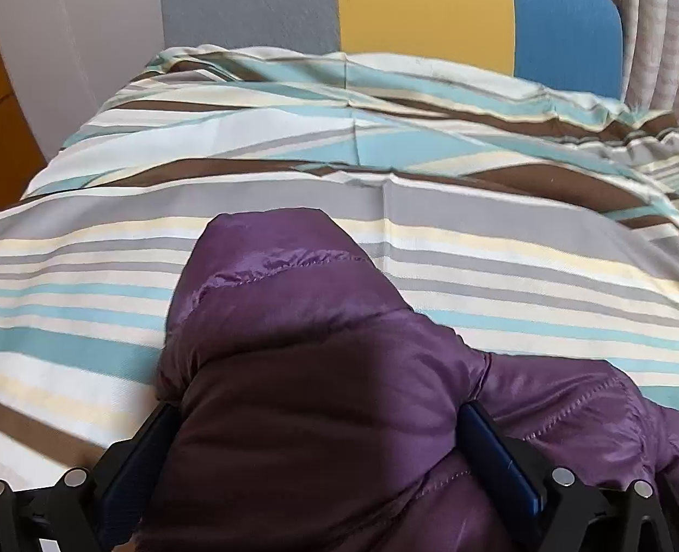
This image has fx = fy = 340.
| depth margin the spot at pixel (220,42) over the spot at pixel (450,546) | 491 mm |
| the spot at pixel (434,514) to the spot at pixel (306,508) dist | 35 mm |
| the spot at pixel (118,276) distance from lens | 163 mm |
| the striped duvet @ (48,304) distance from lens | 151 mm |
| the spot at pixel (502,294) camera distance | 159 mm |
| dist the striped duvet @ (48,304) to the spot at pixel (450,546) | 234 mm |
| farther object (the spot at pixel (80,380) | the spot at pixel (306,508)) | the spot at pixel (80,380) |
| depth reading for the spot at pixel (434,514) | 72 mm |
